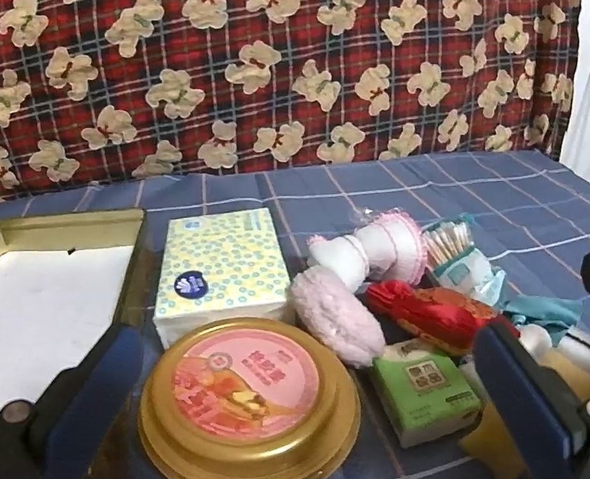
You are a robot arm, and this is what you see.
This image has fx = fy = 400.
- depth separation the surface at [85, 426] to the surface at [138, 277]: 225 millimeters
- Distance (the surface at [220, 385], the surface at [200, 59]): 422 millimeters
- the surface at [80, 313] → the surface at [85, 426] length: 259 millimeters
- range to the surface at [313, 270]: 251 millimeters
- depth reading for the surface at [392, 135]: 611 millimeters
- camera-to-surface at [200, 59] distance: 470 millimeters
